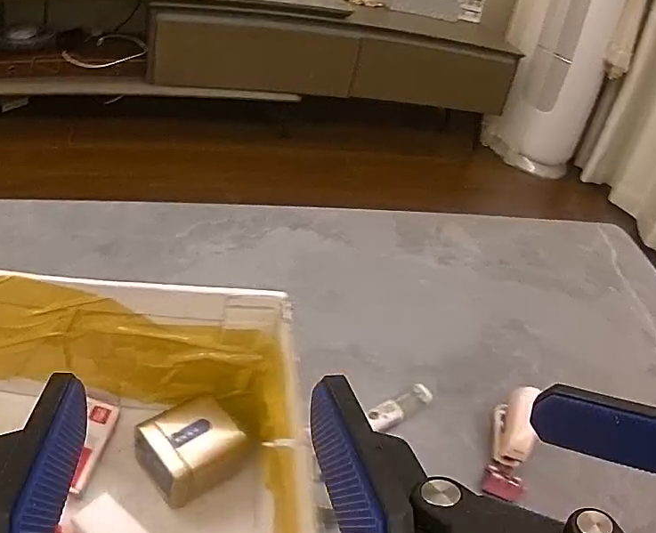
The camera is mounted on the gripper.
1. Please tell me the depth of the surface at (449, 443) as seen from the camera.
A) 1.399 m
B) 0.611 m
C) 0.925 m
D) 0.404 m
D
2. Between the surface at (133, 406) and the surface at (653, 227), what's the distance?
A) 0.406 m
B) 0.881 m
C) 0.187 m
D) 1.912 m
D
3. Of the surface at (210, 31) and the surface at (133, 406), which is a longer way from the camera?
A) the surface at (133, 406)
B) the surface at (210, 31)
B
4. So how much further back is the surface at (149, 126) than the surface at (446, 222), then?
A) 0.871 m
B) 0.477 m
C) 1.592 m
A
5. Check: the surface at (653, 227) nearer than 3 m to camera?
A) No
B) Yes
B
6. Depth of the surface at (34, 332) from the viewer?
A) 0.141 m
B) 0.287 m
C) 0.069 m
B
